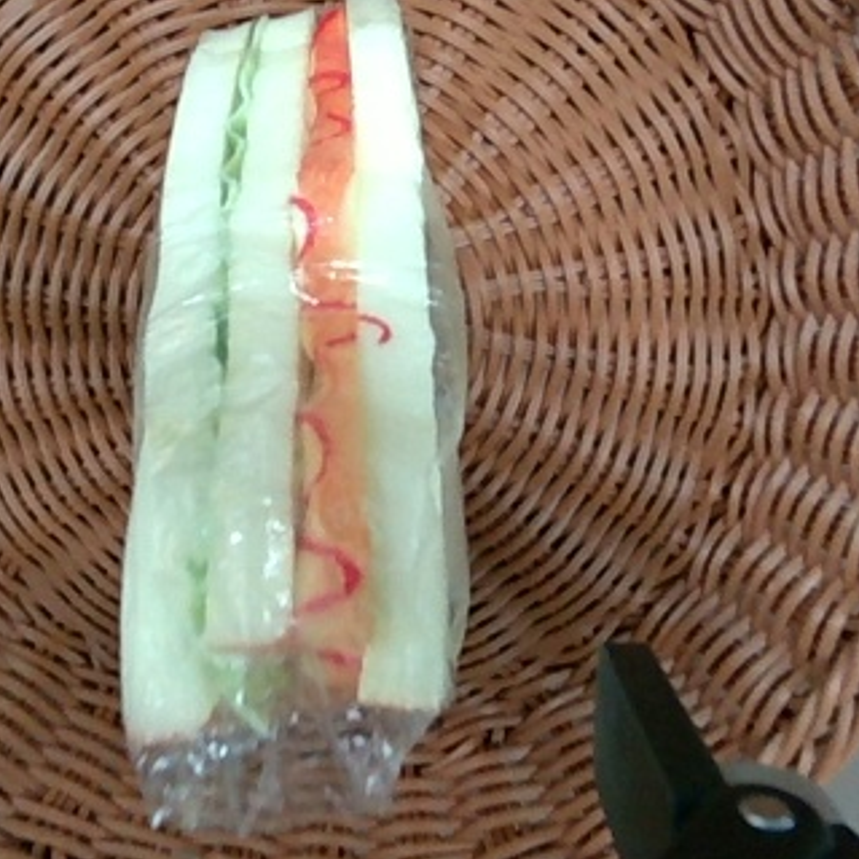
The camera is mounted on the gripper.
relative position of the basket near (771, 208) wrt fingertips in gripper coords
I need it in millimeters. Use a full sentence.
The move that takes the tool tip to the basket near (771, 208), in its own frame, is 105 millimeters to the right, 66 millimeters up and 91 millimeters forward.
